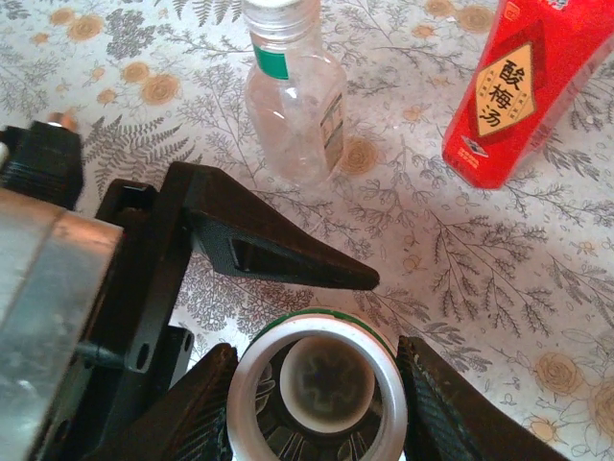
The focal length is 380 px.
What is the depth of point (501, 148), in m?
0.25
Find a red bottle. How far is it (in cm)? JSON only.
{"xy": [547, 45], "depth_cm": 18.1}
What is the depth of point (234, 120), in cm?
35.6
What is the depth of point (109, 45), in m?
0.41
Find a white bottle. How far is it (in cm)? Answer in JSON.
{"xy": [295, 90], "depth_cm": 22.4}
